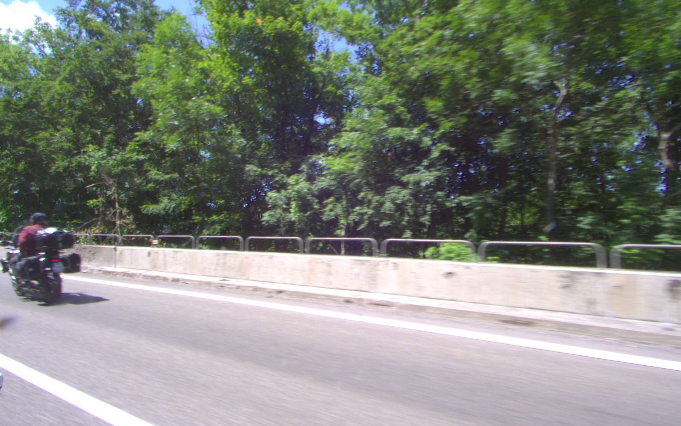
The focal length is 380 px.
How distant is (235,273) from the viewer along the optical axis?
10.3 meters

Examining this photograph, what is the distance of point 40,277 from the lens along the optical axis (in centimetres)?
707

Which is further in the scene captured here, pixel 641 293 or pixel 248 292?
pixel 248 292

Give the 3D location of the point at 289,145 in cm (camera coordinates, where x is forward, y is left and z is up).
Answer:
(1869, 251, 314)

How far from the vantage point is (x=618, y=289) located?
5820mm

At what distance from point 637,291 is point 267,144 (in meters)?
16.6

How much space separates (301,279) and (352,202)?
7.30 metres

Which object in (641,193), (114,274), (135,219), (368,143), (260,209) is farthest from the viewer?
(135,219)

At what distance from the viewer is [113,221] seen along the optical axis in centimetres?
2084

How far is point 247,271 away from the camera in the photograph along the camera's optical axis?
395 inches

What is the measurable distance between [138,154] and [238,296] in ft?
68.1

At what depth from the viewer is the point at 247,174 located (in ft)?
53.1

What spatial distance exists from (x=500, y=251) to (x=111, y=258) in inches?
513

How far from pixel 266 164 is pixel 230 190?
2.53 metres

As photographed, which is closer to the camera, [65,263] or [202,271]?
[65,263]

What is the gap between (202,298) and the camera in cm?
815

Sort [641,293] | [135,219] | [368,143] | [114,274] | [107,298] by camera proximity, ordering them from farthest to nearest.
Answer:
[135,219], [368,143], [114,274], [107,298], [641,293]

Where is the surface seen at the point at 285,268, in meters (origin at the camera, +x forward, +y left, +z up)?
(9.32, 1.35, -1.31)

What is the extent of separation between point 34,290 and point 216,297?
3.50 m

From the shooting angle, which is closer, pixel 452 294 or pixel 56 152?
pixel 452 294

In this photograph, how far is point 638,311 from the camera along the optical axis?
18.5 ft

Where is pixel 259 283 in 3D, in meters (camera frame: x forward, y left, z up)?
(9.43, 2.02, -1.67)

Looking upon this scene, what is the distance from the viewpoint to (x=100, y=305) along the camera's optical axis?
24.5ft
